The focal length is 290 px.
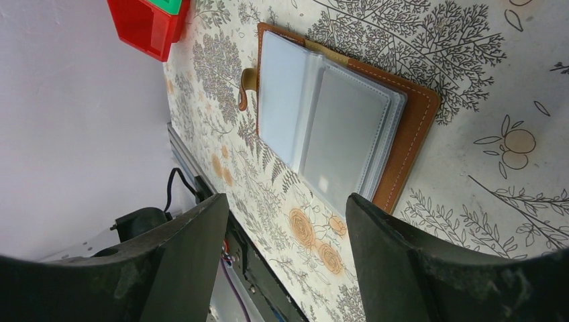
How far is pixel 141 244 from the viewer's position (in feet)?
0.266

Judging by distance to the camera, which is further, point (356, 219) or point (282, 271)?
point (282, 271)

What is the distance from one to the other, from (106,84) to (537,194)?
65.7 centimetres

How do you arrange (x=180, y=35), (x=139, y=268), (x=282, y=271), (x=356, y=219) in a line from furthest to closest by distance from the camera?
(x=180, y=35) > (x=282, y=271) > (x=356, y=219) > (x=139, y=268)

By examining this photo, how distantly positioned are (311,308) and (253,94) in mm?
228

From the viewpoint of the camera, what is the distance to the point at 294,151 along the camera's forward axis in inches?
8.91

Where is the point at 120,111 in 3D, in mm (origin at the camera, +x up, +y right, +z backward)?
(111, -348, -601)

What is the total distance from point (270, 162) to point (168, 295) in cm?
21.9

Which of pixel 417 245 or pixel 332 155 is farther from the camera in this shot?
pixel 332 155

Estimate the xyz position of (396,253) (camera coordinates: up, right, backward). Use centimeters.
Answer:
(-2.4, 3.0, -7.8)

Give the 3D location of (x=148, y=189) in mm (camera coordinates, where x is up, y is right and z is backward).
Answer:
(-64, -354, -738)

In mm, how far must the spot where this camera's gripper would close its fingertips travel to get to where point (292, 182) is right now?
118

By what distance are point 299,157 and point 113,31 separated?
0.500 meters

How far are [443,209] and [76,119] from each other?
0.653 meters

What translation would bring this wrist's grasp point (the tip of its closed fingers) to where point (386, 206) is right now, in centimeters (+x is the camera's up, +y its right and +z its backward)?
(-0.7, 5.9, -2.0)

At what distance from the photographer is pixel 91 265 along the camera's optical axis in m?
0.052

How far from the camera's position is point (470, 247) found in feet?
0.459

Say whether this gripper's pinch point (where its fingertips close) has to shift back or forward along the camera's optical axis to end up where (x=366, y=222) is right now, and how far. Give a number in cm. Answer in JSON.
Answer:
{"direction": "back", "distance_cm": 4.1}

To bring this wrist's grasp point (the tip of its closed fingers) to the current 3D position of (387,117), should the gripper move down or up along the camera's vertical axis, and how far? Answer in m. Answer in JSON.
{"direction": "up", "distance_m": 0.042}

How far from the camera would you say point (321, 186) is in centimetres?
20.7

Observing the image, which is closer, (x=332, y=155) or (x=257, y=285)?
(x=332, y=155)

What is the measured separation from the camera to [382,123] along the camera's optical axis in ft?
0.495

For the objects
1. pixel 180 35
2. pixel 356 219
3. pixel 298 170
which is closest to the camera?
pixel 356 219

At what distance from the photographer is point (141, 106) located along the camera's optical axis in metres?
0.619

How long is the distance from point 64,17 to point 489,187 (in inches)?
24.75

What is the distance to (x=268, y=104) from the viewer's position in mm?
242

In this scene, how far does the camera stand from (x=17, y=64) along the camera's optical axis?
0.473 metres
